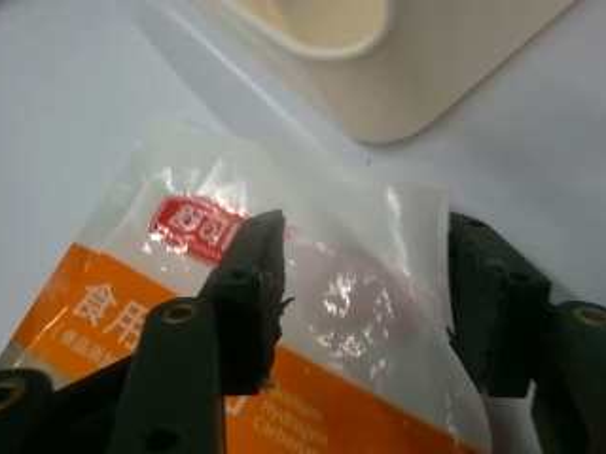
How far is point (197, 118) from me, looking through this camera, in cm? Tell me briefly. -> Looking through the camera, point (197, 118) is about 18.4 cm away.
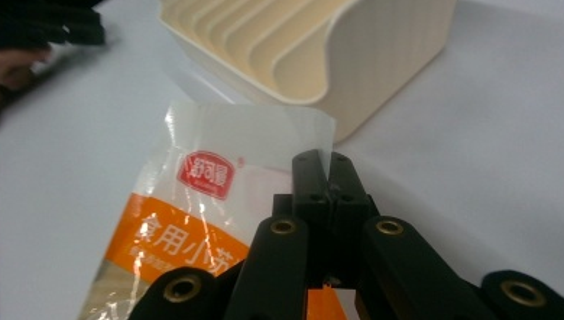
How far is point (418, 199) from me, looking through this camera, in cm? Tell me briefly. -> Looking through the camera, point (418, 199) is about 16.5 cm away.
